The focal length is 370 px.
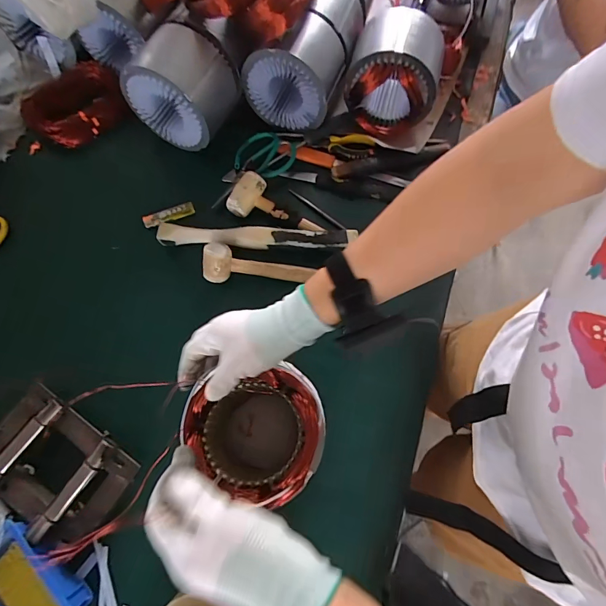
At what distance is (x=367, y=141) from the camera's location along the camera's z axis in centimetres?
70.1

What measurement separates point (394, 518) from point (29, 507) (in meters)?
0.490

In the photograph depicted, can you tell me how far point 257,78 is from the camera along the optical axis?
64.3cm

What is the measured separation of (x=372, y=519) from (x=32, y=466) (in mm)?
485

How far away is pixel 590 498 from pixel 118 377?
59.6 centimetres

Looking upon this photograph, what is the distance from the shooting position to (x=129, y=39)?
652 millimetres

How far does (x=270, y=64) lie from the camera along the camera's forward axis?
23.94 inches

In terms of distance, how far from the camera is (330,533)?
0.487 metres

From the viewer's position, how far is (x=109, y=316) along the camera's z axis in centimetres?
61.3

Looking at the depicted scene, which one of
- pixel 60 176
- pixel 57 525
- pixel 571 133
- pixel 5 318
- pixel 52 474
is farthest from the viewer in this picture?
pixel 60 176

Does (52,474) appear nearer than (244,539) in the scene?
No

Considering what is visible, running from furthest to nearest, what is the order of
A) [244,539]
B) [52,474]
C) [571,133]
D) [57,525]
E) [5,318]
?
1. [5,318]
2. [52,474]
3. [57,525]
4. [244,539]
5. [571,133]

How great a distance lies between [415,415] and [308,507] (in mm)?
217

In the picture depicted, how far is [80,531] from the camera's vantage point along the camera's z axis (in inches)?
19.01

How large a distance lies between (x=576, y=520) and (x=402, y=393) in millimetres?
372

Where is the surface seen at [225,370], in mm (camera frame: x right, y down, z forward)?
(-73, 64, 348)

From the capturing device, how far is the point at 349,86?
686 millimetres

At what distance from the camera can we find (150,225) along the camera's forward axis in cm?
64.1

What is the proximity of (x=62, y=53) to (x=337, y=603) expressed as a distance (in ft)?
3.143

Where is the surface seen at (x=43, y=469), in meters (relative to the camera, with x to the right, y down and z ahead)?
(-0.371, 0.238, 0.526)

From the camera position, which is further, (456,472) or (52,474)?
(456,472)

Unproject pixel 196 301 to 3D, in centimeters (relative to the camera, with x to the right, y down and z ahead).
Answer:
(-17.9, -0.3, 62.2)

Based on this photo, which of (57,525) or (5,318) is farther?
(5,318)
